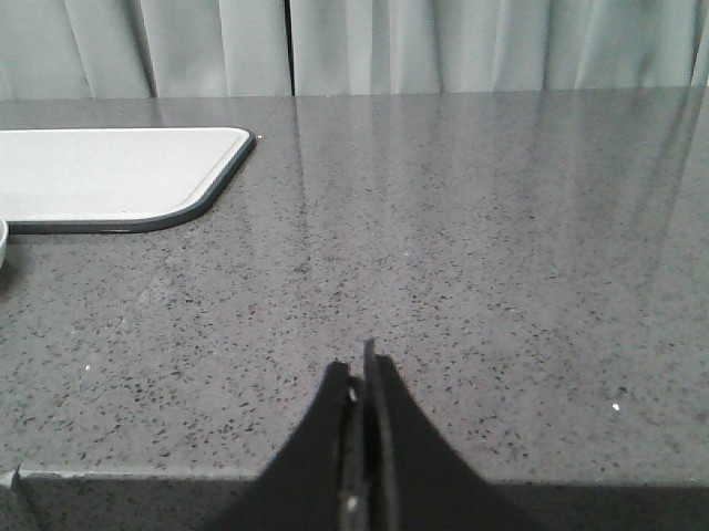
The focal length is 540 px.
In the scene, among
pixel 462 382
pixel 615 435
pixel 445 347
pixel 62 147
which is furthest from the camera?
pixel 62 147

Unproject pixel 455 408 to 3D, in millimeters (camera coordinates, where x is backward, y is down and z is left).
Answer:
(-218, 62, -42)

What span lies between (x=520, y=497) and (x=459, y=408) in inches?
1.54

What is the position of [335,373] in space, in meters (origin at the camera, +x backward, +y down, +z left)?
(-0.105, 0.023, 0.003)

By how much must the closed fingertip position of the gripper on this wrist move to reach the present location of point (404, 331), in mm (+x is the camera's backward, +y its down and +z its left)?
(-148, 6, -23)

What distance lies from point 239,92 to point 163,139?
0.234 meters

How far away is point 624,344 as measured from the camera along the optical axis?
9.88 inches

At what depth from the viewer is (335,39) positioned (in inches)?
28.17

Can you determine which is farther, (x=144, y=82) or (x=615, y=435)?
(x=144, y=82)

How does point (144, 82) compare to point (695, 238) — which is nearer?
point (695, 238)

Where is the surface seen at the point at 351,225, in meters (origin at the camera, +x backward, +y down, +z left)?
(-0.373, -0.019, 0.000)

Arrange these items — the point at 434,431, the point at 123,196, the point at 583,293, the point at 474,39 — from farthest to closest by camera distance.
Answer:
the point at 474,39 → the point at 123,196 → the point at 583,293 → the point at 434,431

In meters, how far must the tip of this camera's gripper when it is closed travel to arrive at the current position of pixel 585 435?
0.127

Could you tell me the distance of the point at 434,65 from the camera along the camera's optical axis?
0.713 m

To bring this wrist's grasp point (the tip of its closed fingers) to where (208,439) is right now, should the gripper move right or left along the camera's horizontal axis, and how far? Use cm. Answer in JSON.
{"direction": "left", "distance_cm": 5.7}

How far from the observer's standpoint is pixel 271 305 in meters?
0.288

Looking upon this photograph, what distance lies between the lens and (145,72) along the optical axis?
2.472 feet

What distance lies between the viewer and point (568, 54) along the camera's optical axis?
2.314 ft

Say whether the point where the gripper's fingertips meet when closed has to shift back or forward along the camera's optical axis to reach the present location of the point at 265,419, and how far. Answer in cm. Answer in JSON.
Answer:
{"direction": "forward", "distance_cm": 10.0}

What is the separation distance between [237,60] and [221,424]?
0.619 meters

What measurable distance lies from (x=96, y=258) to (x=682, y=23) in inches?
28.07

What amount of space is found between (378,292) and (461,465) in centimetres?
22.2

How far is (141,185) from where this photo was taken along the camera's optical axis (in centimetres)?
43.7

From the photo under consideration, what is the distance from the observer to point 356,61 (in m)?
0.723

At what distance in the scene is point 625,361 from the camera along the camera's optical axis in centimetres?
24.1

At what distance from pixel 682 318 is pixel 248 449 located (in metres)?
0.214

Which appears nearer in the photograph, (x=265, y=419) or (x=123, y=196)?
(x=265, y=419)
